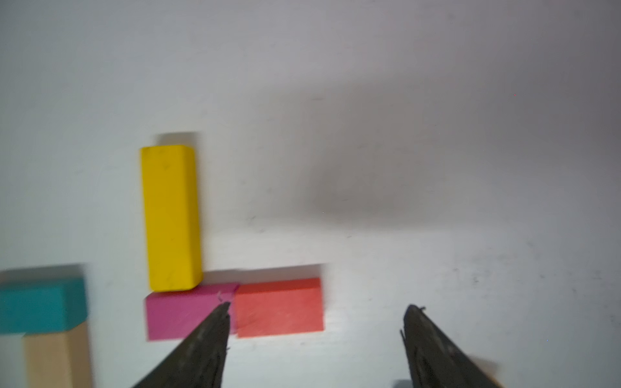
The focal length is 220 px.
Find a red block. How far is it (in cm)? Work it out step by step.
Location: (277, 307)
Opposite edges: (236, 312), (322, 304)
Apparent size = √((322 − 236)² + (312 − 304)²) = 86 px
Actual size ≈ 5.8 cm
Depth = focal length × actual size / apparent size = 220 × 5.8 / 86 = 14.8 cm
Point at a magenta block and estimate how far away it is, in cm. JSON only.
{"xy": [175, 310], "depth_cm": 14.5}
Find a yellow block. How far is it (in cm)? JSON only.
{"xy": [169, 167], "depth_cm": 14.0}
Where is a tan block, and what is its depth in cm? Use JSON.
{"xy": [57, 353], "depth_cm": 14.7}
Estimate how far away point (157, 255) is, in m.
0.143
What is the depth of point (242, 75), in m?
0.151
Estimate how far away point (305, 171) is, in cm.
15.5
